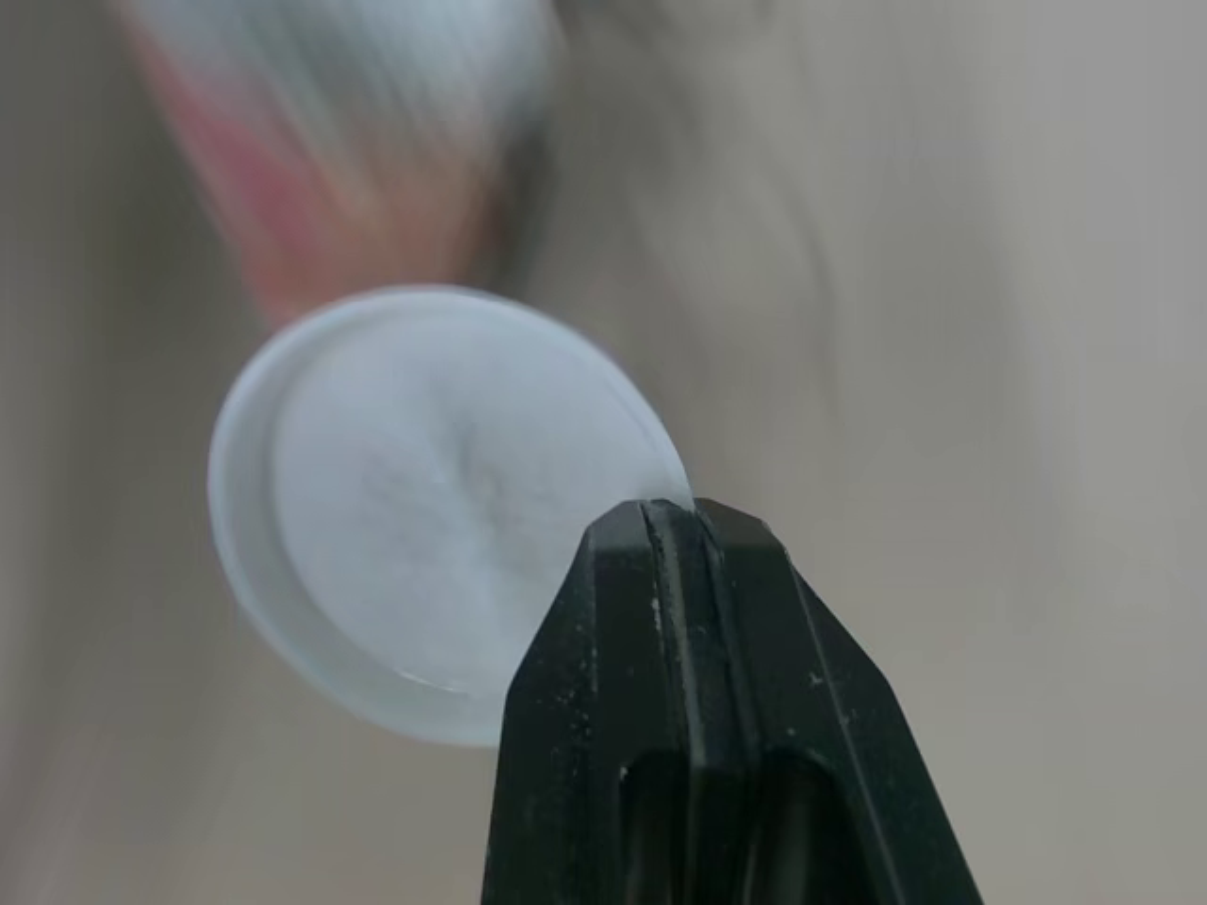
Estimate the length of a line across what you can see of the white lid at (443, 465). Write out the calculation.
Actual span ~ 6.6 cm
Opposite edges: (286, 657), (559, 326)
Span in pixels = sqrt((559 - 286)**2 + (657 - 326)**2) = 429 px
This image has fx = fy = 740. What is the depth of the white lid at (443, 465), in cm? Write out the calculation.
Distance from the camera = focal length * actual span / span in pixels = 740 * 6.6 / 429 = 11.4 cm
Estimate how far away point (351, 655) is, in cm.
11.7
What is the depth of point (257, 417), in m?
0.108
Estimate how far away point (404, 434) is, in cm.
11.1
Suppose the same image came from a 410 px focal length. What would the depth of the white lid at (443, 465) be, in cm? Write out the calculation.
Distance from the camera = focal length * actual span / span in pixels = 410 * 6.6 / 429 = 6.3 cm
